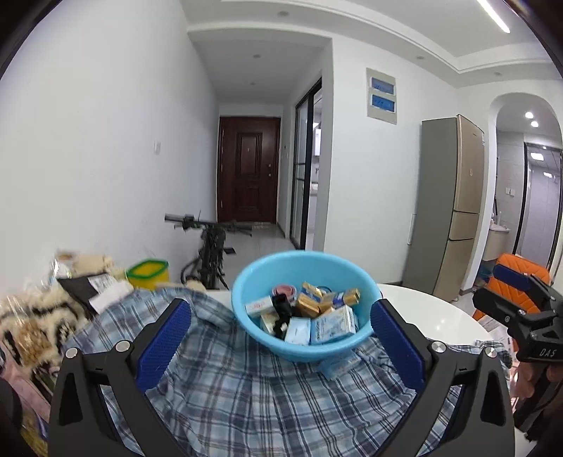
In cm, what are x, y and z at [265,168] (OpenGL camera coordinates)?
(-31.2, 136.7, -416.9)

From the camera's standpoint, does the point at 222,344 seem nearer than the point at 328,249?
Yes

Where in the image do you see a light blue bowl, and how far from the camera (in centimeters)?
(302,347), 30.0 centimeters

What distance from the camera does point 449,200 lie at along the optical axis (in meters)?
1.40

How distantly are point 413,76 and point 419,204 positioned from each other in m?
1.36

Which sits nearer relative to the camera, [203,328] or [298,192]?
[203,328]

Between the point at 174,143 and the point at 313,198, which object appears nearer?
the point at 174,143

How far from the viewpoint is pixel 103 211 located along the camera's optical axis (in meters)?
0.67

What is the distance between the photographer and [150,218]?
1.17m

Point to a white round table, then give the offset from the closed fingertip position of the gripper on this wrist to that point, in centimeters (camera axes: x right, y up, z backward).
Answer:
(439, 316), offset (49.2, -21.1, -37.4)

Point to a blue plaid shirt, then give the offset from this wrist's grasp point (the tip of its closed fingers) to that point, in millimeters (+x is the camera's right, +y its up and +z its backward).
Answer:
(229,393), offset (-87, -228, -156)

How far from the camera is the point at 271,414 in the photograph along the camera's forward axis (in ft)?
0.85

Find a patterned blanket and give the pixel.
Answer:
(54, 316)

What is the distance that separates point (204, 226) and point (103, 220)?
520mm

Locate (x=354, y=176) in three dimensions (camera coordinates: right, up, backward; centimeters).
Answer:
(60.5, 50.0, -167.4)

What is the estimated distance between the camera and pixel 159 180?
1290 mm

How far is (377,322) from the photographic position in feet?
0.33

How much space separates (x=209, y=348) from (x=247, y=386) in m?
0.11

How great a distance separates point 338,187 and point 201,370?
163.1 centimetres

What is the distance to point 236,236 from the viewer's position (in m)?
3.67

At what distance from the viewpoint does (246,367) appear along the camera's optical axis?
1.164 feet
